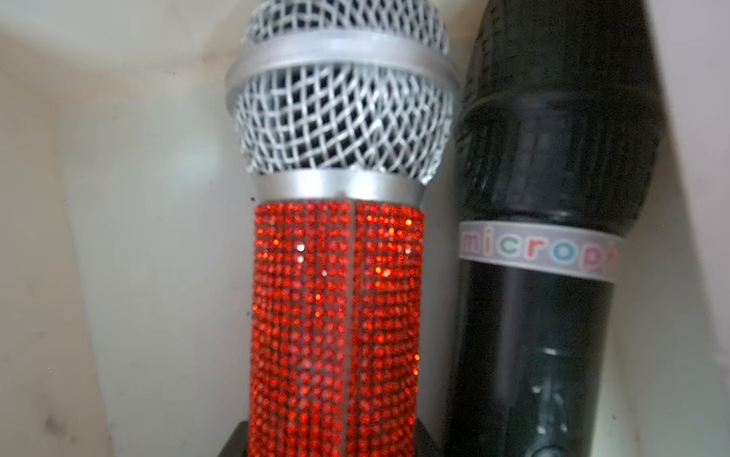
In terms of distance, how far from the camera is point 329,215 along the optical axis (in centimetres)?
6.1

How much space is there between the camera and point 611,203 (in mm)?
76

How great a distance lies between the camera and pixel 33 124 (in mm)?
83

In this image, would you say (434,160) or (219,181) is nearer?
(434,160)

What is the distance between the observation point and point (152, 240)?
92mm

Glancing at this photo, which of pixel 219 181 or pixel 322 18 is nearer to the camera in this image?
pixel 322 18

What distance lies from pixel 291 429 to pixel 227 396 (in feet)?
0.142

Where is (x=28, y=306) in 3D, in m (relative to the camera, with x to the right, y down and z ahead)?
(-0.082, 0.018, 0.076)

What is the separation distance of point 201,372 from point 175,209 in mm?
44

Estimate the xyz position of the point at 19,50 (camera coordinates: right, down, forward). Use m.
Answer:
(-0.078, -0.038, 0.072)

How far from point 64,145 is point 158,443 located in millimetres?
83

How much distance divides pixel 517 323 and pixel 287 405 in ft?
0.169

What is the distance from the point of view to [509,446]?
0.077 m

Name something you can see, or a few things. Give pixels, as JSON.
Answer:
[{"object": "drawer", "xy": [1, 256]}]

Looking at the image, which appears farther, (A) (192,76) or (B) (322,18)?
(A) (192,76)

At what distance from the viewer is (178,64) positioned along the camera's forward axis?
0.089 meters

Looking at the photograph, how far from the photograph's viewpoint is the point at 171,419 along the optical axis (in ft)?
0.301

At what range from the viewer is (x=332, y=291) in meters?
0.061
